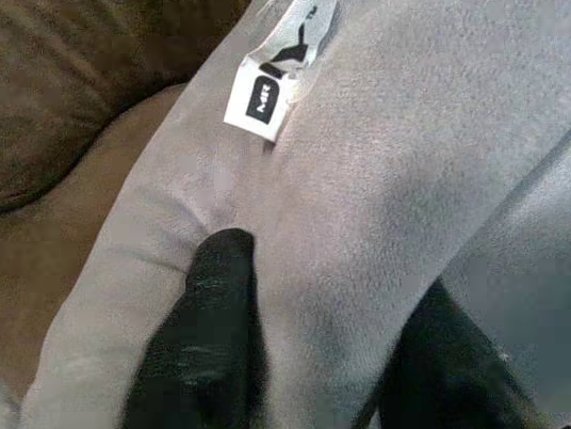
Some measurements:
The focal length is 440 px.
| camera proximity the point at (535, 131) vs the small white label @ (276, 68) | the point at (535, 131) |
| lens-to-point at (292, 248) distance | 2.8 in |
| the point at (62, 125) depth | 20.8 in |
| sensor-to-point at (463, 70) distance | 2.5 in |
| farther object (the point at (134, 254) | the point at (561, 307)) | the point at (134, 254) |
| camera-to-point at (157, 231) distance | 4.8 in |
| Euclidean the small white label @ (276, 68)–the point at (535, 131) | 2.1 in |
